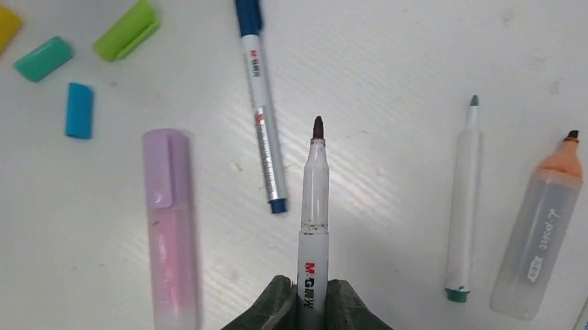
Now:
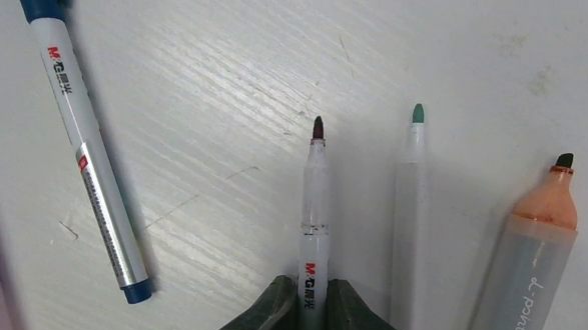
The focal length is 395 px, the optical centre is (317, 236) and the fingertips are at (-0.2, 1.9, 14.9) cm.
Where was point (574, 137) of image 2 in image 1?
[580, 122]
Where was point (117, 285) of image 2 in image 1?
[266, 201]
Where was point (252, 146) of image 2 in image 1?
[363, 118]
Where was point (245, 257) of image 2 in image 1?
[352, 191]
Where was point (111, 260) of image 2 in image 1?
[266, 182]
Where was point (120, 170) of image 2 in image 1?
[278, 128]
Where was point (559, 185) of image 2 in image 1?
[569, 149]
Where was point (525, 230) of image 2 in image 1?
[545, 177]
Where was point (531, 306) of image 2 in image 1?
[551, 229]
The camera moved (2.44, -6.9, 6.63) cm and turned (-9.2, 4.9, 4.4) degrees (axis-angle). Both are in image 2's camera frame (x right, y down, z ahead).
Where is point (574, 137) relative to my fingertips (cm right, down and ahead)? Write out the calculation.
In image 1: (580, 122)
Lens distortion: small
With the camera's turn undone = (580, 122) rotated by (9.2, -4.9, -4.4) degrees = (537, 38)
Parallax in y = 38 - 137 = -99 px
Pixels from centre = 38 - 236 = -198 px
Depth = (focal length · move down - pixels from centre · move ahead) / parallax = (395 · (-6.9) - (-198) · 6.63) / (-99) = (-2725.5 - (-1312.74)) / (-99) = -1412.76 / (-99) = 14.3 cm
Right of the camera ≈ 9.4 cm
Down from the camera ≈ -3.7 cm
From the fingertips = (right, down, depth) - fingertips = (9.4, -3.7, 14.3) - (-0.2, 1.9, 14.9) = (9.6, -5.6, -0.6) cm
Between the fingers? no
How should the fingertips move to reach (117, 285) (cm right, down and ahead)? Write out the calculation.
In image 1: (266, 201)
Lens distortion: small
With the camera's turn undone = (266, 201) rotated by (9.2, -4.9, -4.4) degrees = (224, 140)
Parallax in y = 140 - 285 = -145 px
Pixels from centre = 140 - 236 = -96 px
Depth = (focal length · move down - pixels from centre · move ahead) / parallax = (395 · (-6.9) - (-96) · 6.63) / (-145) = (-2725.5 - (-636.48)) / (-145) = -2089.02 / (-145) = 14.4 cm
Right of the camera = (x - centre x) · depth / focal length = (117 - 317) · 14.4 / 395 = -7.3 cm
Down from the camera = (y - centre y) · depth / focal length = (285 - 236) · 14.4 / 395 = 1.8 cm
From the fingertips = (right, down, depth) - fingertips = (-7.3, 1.8, 14.4) - (-0.2, 1.9, 14.9) = (-7.1, -0.1, -0.5) cm
Between the fingers? no
